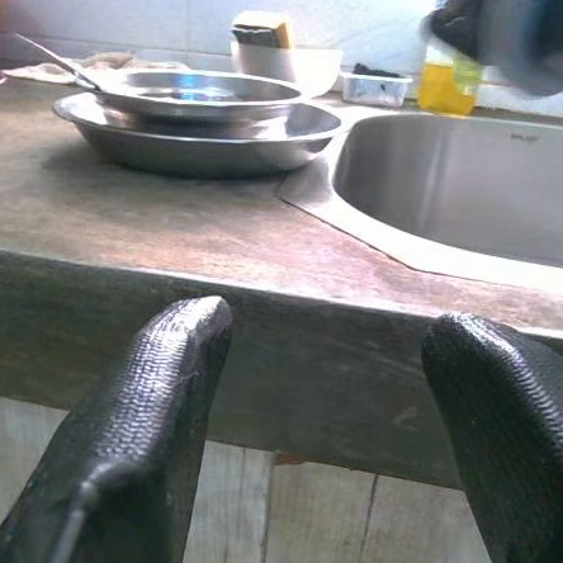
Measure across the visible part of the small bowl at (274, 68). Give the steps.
Physical size ≈ 12.3 cm
Edge pixels: (234, 65), (338, 74)
Apparent size = √((338 − 234)² + (74 − 65)²) = 104 px
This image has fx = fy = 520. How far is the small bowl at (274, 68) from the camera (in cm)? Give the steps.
Distance = focal length × physical size ÷ apparent size = 520 × 12.3 ÷ 104 = 61.5 cm
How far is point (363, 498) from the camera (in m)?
0.250
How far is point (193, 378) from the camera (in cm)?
7.2
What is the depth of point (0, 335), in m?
0.214
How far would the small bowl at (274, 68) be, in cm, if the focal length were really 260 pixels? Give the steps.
Distance = focal length × physical size ÷ apparent size = 260 × 12.3 ÷ 104 = 30.8 cm
